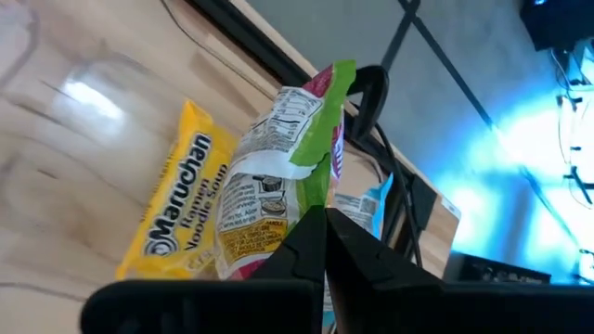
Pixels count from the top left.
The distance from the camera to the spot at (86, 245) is 23.2 centimeters.
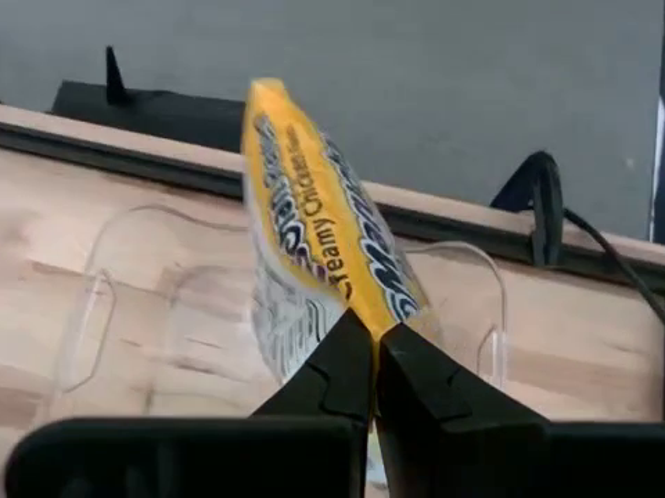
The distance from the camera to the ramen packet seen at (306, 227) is 11.8 centimeters.
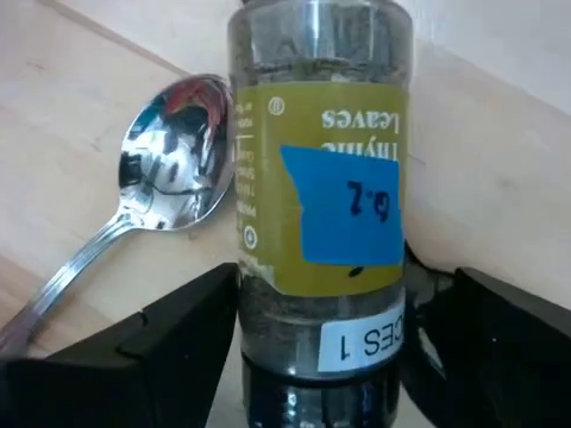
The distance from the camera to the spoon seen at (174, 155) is 11.5 centimeters.
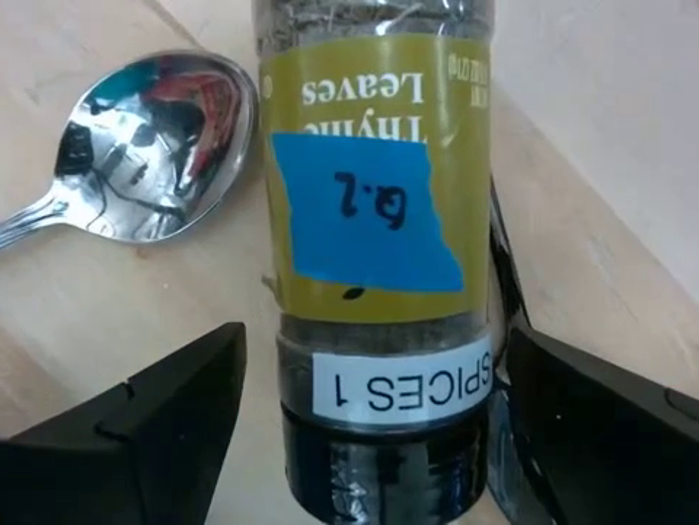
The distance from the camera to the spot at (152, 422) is 6.2 centimeters.
